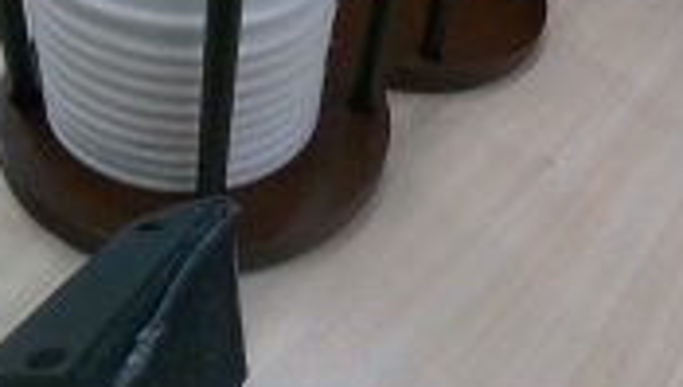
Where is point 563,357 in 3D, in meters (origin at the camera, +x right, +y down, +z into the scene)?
(0.058, 0.043, 0.216)

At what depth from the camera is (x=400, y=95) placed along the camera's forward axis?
0.912 ft

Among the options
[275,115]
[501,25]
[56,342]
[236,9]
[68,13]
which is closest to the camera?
[56,342]

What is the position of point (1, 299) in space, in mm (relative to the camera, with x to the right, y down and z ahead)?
(-78, 25, 210)

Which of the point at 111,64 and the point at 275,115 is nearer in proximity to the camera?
the point at 111,64

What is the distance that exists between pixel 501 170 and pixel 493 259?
37mm

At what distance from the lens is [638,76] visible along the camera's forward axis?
0.30 m

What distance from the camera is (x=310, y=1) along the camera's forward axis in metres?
0.20

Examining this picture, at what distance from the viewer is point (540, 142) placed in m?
0.27

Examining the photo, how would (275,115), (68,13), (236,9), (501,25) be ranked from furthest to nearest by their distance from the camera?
1. (501,25)
2. (275,115)
3. (68,13)
4. (236,9)

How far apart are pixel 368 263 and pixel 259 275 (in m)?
0.03

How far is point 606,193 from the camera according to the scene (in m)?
0.26

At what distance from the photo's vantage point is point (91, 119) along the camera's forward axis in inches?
8.31

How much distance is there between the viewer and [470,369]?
0.21 meters

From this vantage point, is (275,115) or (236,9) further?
(275,115)

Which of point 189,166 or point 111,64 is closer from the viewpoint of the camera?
point 111,64

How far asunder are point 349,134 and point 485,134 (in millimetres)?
51

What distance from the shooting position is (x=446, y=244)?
238mm

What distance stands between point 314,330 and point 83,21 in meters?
0.09

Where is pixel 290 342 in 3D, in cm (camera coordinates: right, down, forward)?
(-1.1, 3.6, 21.0)

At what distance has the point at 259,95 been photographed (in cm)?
20.6

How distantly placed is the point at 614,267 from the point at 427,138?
0.230 ft

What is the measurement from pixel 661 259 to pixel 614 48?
0.342 feet
